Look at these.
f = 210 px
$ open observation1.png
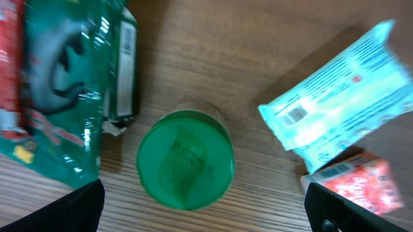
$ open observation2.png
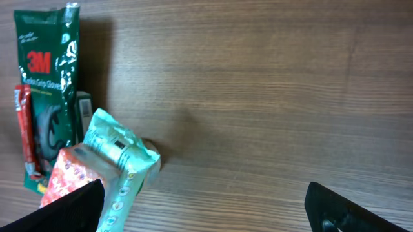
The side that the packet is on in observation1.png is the right.
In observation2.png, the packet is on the left.
